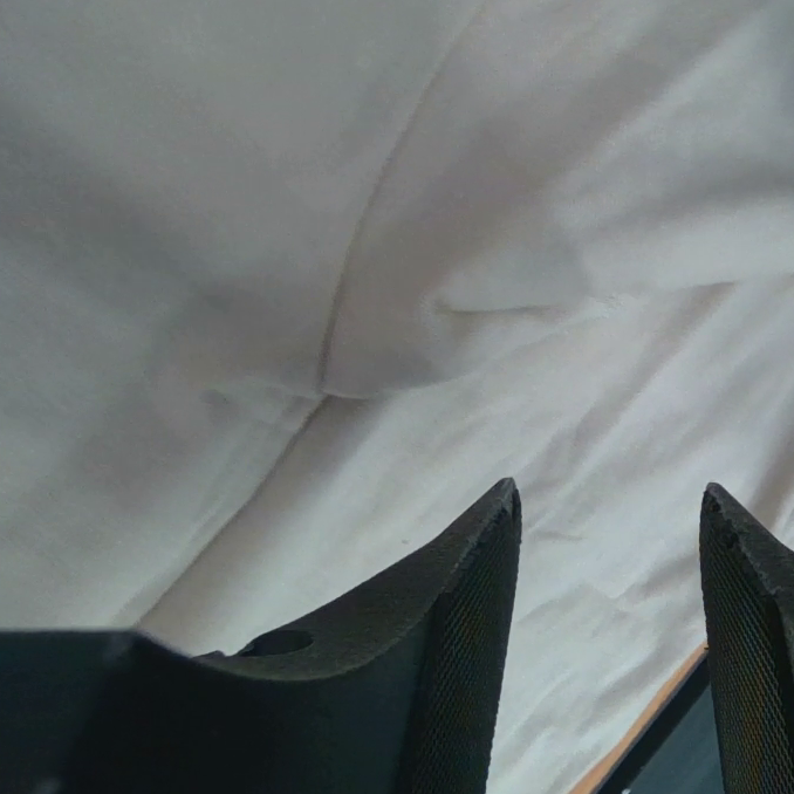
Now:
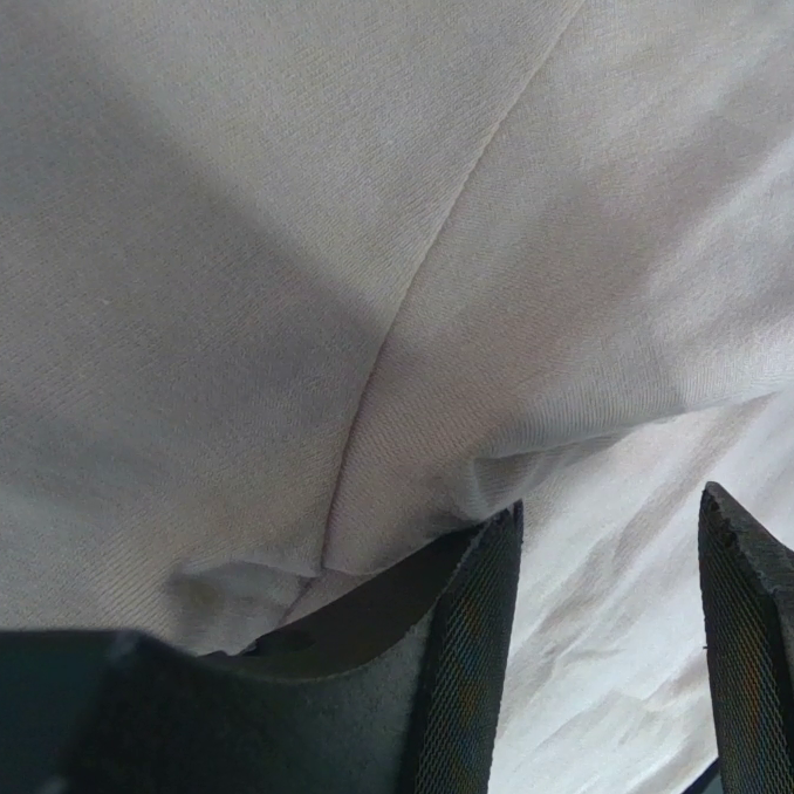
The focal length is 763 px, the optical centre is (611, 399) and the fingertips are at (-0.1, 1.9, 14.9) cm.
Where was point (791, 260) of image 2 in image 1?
[695, 172]
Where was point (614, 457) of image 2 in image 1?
[561, 344]
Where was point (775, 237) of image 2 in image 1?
[681, 152]
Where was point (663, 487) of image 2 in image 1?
[613, 386]
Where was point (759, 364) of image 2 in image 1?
[669, 252]
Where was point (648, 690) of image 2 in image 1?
[617, 590]
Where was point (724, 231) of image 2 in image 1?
[633, 143]
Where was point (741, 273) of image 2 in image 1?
[650, 178]
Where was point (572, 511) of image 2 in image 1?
[527, 392]
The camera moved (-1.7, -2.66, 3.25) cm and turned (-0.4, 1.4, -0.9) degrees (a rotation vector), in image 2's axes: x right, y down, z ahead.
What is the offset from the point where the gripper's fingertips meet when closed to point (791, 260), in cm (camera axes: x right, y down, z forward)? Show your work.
Match in image 1: (695, 172)
Lens distortion: small
Corrected for the turn = (695, 172) rotated by (0.4, -1.4, 0.9) degrees = (680, 168)
Parallax in x = 680 - 791 = -111 px
Pixels from centre = 680 - 611 = 69 px
Depth = (focal length × move right - pixels from centre × move ahead) / parallax = (763 × (-1.7) - 69 × 3.25) / (-111) = (-1297.1 - 224.25) / (-111) = -1521.35 / (-111) = 13.7 cm
Right of the camera = (x - centre x) × depth / focal length = (791 - 611) × 13.7 / 763 = 3.2 cm
Down from the camera = (y - centre y) × depth / focal length = (260 - 399) × 13.7 / 763 = -2.5 cm
From the fingertips = (right, down, depth) - fingertips = (3.2, -2.5, 13.7) - (-0.1, 1.9, 14.9) = (3.3, -4.4, -1.2) cm
Between the fingers? no
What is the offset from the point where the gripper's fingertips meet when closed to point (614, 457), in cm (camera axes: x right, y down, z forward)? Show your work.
Match in image 1: (561, 344)
Lens distortion: small
Corrected for the turn = (561, 344) rotated by (0.4, -1.4, 0.9) degrees = (543, 338)
Parallax in y = 338 - 457 = -119 px
Pixels from centre = 338 - 399 = -61 px
Depth = (focal length × move down - pixels from centre × move ahead) / parallax = (763 × (-2.66) - (-61) × 3.25) / (-119) = (-2029.58 - (-198.25)) / (-119) = -1831.33 / (-119) = 15.4 cm
Right of the camera = (x - centre x) × depth / focal length = (614 - 611) × 15.4 / 763 = 0.1 cm
Down from the camera = (y - centre y) × depth / focal length = (457 - 399) × 15.4 / 763 = 1.2 cm
From the fingertips = (right, down, depth) - fingertips = (0.1, 1.2, 15.4) - (-0.1, 1.9, 14.9) = (0.2, -0.7, 0.5) cm
Between the fingers? maybe
